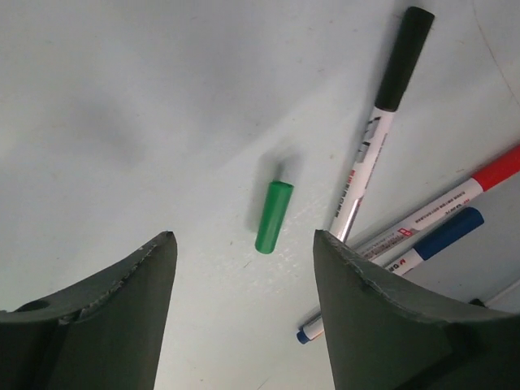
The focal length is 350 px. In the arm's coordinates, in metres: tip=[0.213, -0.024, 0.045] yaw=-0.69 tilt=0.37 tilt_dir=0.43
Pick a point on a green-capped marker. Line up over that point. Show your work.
Green-capped marker: pixel (279, 194)
Where the gripper would land: (232, 196)
Offset right in the image: about 0.022 m
Offset up in the image: about 0.005 m
Image right, in the arm's axes = (cos(yaw), sin(yaw)) = (cos(-0.69), sin(-0.69)) = (0.771, -0.637)
Image up, in the arm's axes = (-sin(yaw), cos(yaw)) = (0.637, 0.771)
Move = offset right * image right + offset up * image up = 0.022 * (0.771, -0.637) + 0.005 * (0.637, 0.771) = (0.020, -0.010) m
New position = tip + move = (0.213, -0.024) + (0.020, -0.010) = (0.233, -0.034) m
Length of the move = sqrt(0.020^2 + (-0.010)^2) = 0.022 m
Lined up to begin with (within 0.02 m)? 0.022 >= 0.02, so no
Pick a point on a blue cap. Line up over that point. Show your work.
Blue cap: pixel (468, 219)
Where the gripper would land: (232, 196)
Offset right in the image: about 0.138 m
Offset up in the image: about -0.026 m
Image right, in the arm's axes = (cos(yaw), sin(yaw)) = (cos(-0.69), sin(-0.69)) = (0.771, -0.637)
Image up, in the arm's axes = (-sin(yaw), cos(yaw)) = (0.637, 0.771)
Move = offset right * image right + offset up * image up = 0.138 * (0.771, -0.637) + (-0.026) * (0.637, 0.771) = (0.090, -0.108) m
New position = tip + move = (0.213, -0.024) + (0.090, -0.108) = (0.303, -0.132) m
Length of the move = sqrt(0.090^2 + (-0.108)^2) = 0.141 m
Lined up to begin with (within 0.02 m)? 0.141 >= 0.02, so no
